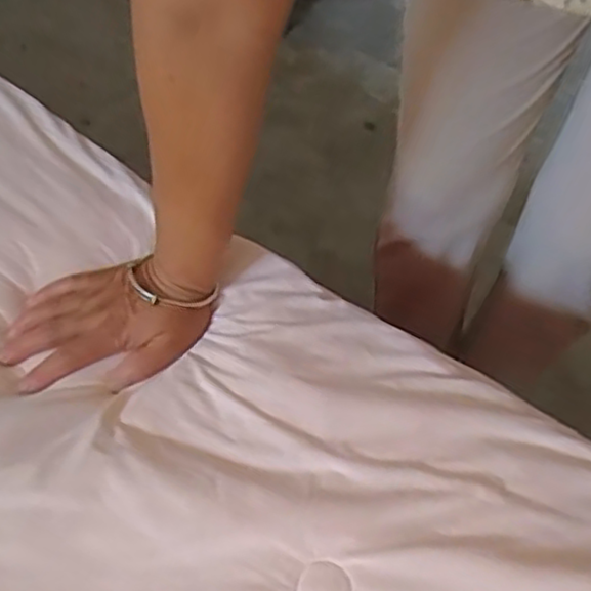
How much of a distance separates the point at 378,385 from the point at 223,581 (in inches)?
6.78

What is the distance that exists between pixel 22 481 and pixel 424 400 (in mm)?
273

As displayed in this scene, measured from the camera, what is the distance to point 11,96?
0.65m

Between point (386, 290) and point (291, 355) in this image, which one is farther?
point (386, 290)

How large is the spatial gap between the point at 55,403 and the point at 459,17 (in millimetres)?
431

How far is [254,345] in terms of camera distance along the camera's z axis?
537mm

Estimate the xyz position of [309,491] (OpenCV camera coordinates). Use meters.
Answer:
(0.009, 0.125, 0.469)

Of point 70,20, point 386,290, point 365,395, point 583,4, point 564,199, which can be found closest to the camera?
point 583,4

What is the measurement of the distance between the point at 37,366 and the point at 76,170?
0.18m

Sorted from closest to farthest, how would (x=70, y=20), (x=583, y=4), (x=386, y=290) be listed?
1. (x=583, y=4)
2. (x=386, y=290)
3. (x=70, y=20)

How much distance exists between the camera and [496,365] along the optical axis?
2.567 ft

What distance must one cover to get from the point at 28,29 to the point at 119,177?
3.403ft

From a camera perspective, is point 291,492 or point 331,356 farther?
point 331,356

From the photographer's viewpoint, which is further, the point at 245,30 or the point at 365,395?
the point at 365,395

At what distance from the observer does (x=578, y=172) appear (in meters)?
0.65

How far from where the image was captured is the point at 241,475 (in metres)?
0.47

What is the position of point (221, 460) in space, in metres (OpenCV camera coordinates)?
(-0.048, 0.107, 0.473)

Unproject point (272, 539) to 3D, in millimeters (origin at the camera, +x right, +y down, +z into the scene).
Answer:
(-14, 150, 451)

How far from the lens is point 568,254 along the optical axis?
2.226 feet

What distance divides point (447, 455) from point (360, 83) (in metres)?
1.09

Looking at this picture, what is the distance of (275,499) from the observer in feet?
1.52

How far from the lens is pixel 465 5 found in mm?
592

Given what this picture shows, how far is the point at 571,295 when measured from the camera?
28.05 inches
